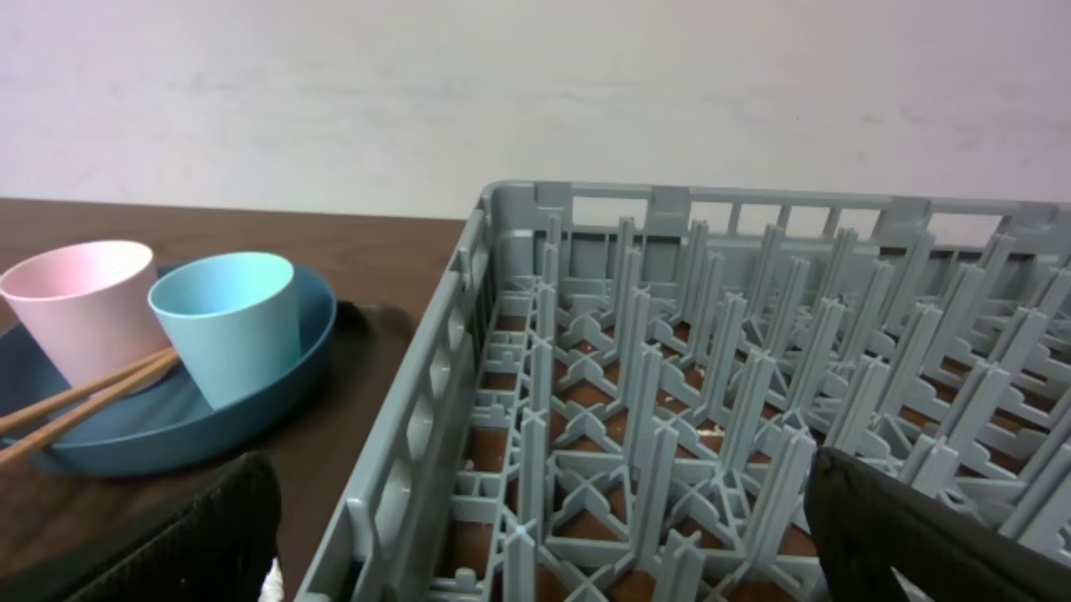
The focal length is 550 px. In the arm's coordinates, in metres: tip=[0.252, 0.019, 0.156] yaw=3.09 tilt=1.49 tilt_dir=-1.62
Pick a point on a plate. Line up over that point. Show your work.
Plate: pixel (158, 432)
Spot straight below the gripper: below the picture
Gap right in the picture ~ -0.189 m
Gap up in the picture ~ 0.133 m
Picture right, in the arm's axes = (cos(yaw), sin(yaw)) = (cos(3.09), sin(3.09)) = (-0.999, 0.052)
Picture up, in the arm's axes = (-sin(yaw), cos(yaw)) = (-0.052, -0.999)
Move = gap right * picture right + gap up * picture up = -0.189 * (-0.999, 0.052) + 0.133 * (-0.052, -0.999) = (0.182, -0.143) m
New position = tip + move = (0.252, 0.019) + (0.182, -0.143) = (0.434, -0.124) m
Distance to move = sqrt(0.182**2 + (-0.143)**2) = 0.231 m
Lined up before moving (within 0.02 m)? 0.231 >= 0.02, so no
